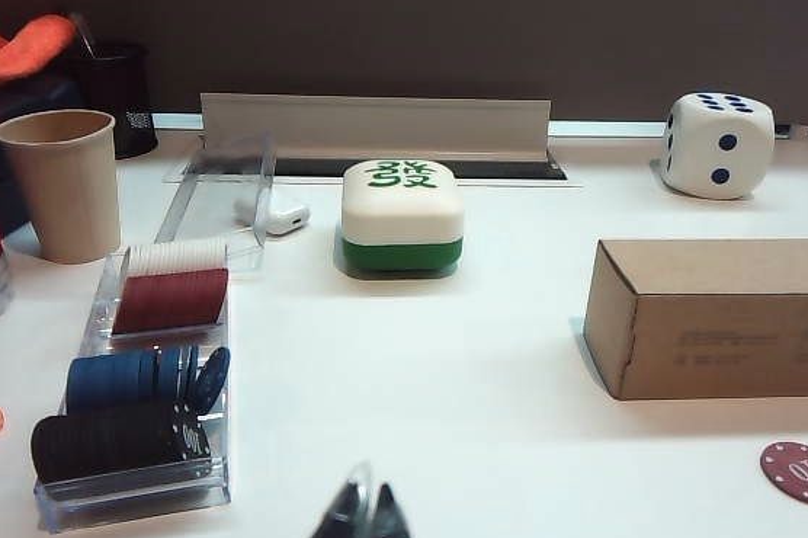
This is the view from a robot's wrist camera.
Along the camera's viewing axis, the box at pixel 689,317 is 14 inches out.
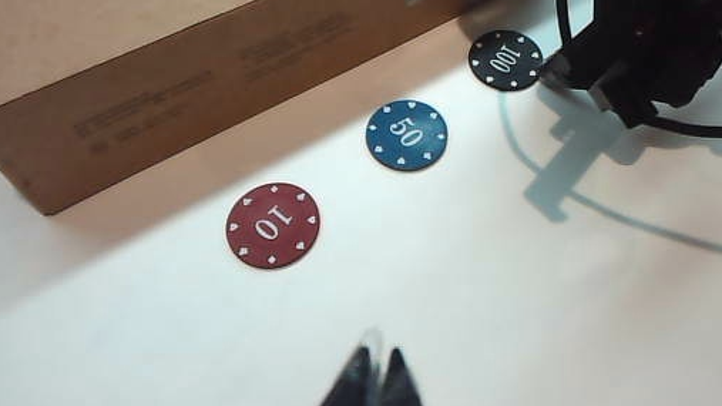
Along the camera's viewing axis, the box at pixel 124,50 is 9 inches out.
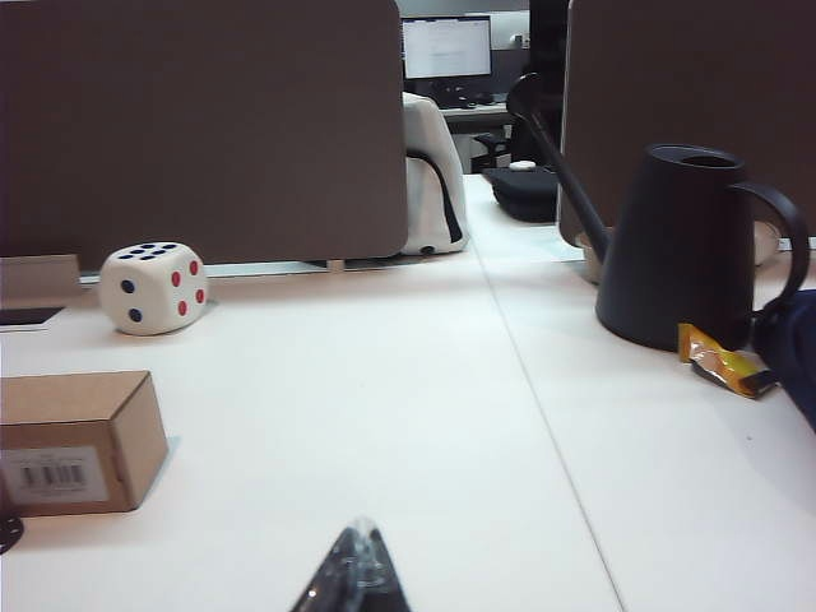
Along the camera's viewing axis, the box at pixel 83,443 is 14 inches out.
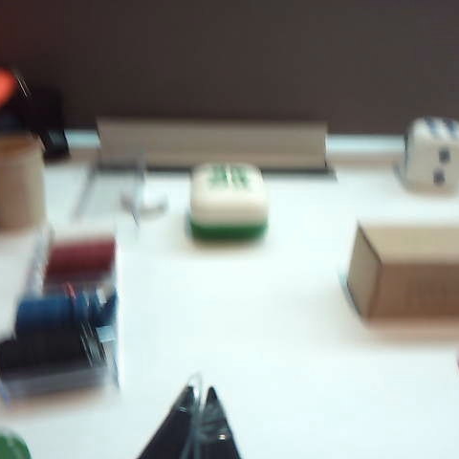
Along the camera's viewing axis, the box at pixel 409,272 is 14 inches out.
